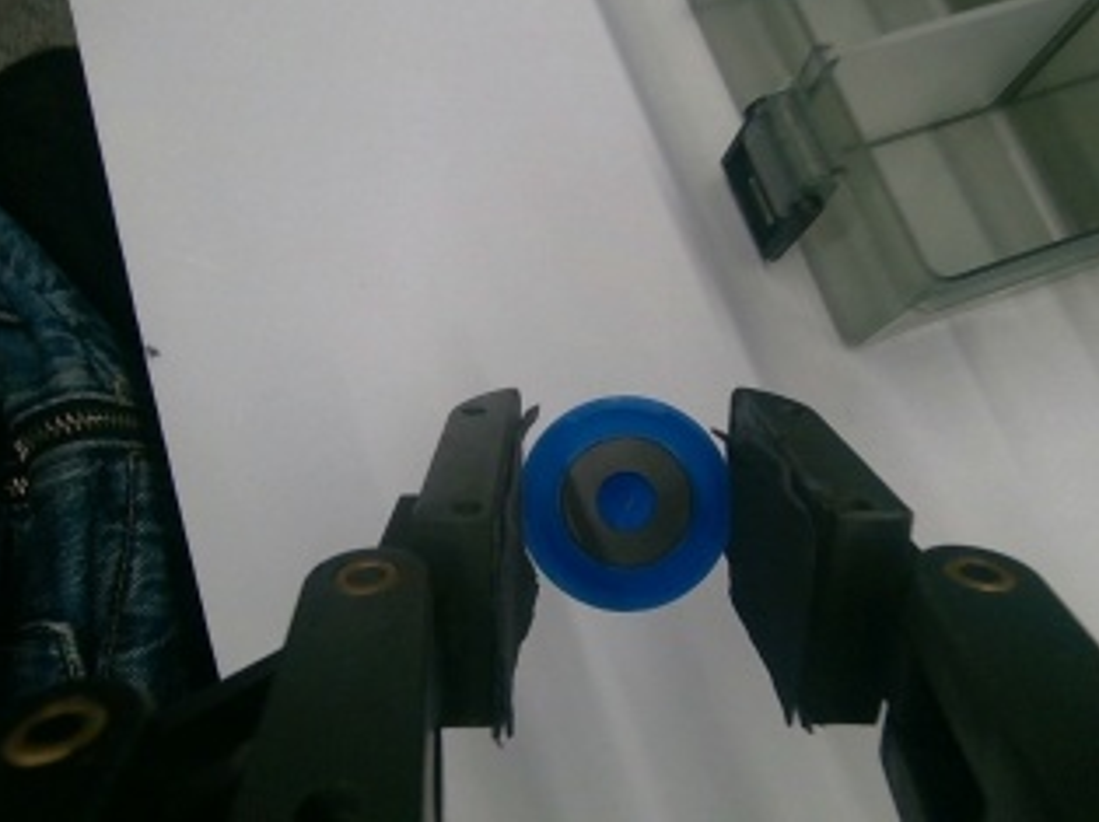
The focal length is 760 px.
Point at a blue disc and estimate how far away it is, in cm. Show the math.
Position in the image: (617, 424)
Edges: (624, 397), (624, 610)
Size in pixels = 610 - 397 = 213 px
Physical size ≈ 2.5 cm
Depth = focal length × physical size / size in pixels = 760 × 2.5 / 213 = 8.9 cm
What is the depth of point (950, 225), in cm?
18.0
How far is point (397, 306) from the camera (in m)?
0.171
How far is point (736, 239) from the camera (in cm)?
17.8
